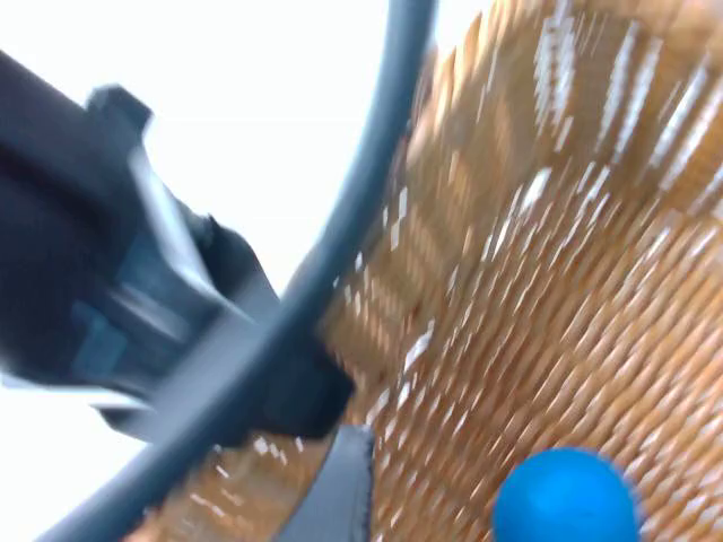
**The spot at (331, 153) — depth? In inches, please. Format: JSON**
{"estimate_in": 17.0}

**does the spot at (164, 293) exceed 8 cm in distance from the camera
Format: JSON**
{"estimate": true}

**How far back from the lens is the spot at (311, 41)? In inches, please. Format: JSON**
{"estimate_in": 18.4}

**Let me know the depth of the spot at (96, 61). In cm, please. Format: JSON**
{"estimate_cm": 47.3}

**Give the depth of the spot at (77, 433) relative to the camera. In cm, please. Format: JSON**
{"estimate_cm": 40.3}

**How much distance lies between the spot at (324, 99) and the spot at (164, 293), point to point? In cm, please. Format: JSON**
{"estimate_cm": 31.2}

